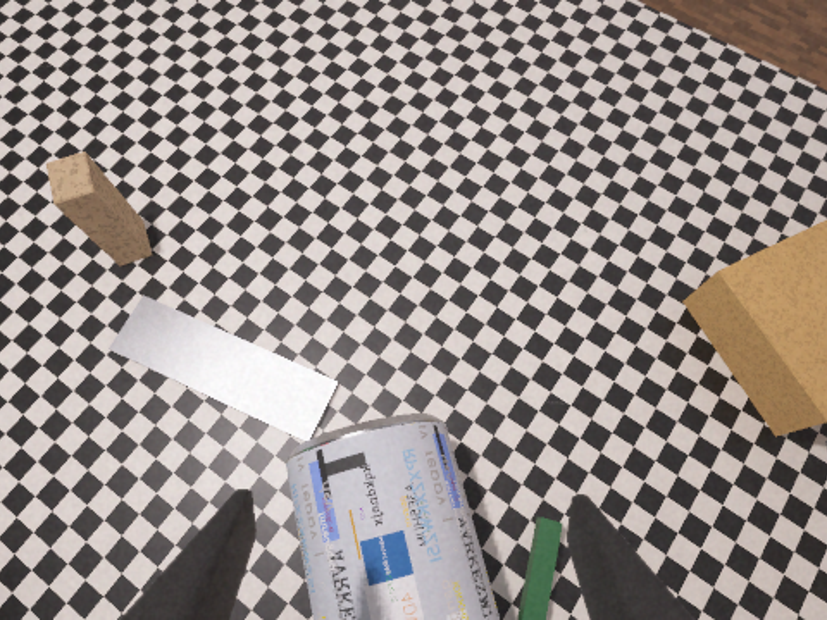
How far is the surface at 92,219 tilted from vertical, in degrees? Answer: 0
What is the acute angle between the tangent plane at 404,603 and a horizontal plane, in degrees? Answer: 2
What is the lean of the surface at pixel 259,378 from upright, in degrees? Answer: 90
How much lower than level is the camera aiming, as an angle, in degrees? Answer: 69
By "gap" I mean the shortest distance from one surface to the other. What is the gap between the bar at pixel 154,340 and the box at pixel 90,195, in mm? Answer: 25
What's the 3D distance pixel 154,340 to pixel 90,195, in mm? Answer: 83
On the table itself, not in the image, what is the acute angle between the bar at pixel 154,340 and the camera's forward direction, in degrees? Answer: 67
